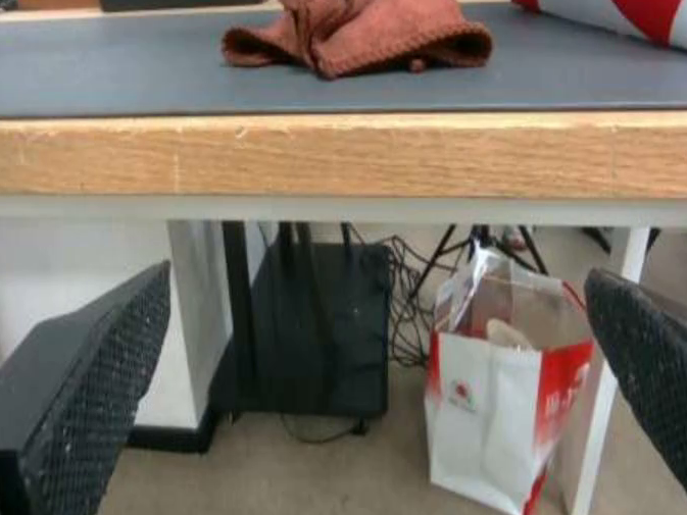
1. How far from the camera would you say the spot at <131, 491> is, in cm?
105.1 cm
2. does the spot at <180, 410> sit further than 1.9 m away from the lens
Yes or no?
No
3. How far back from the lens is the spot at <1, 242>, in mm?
997 mm
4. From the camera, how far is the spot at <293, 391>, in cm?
114.5 cm
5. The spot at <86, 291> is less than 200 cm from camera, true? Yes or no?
Yes
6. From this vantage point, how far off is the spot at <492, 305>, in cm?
111.2 cm
